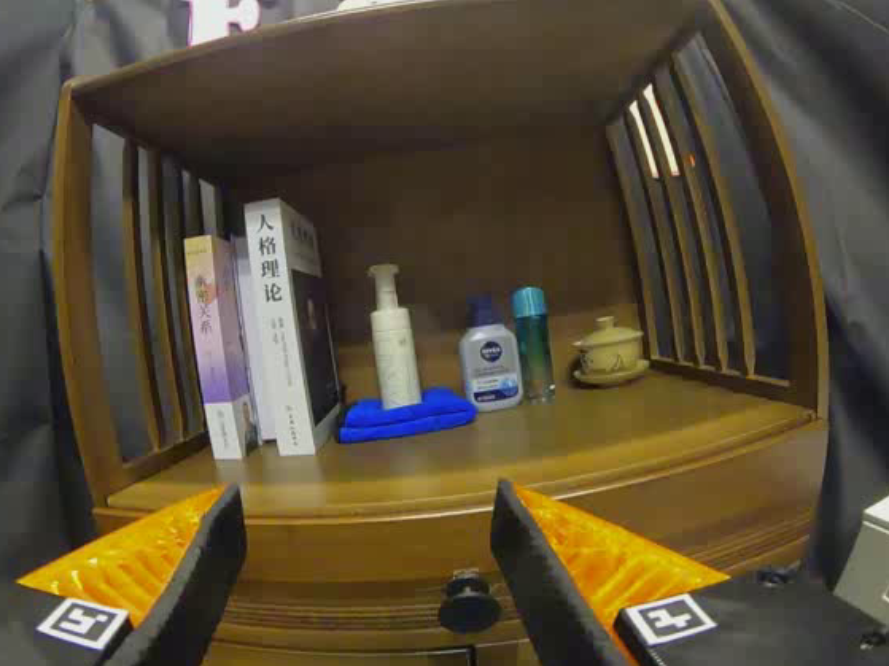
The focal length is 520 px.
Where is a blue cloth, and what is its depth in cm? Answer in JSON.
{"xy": [374, 422], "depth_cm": 48.7}
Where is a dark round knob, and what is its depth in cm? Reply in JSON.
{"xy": [466, 612], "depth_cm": 25.0}
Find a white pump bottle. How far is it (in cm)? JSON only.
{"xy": [388, 318], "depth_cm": 56.0}
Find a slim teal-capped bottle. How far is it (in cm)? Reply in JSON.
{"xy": [530, 302], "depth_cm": 55.4}
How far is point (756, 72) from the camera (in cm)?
29.1
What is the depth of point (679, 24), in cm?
35.1
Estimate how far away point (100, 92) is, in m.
0.374
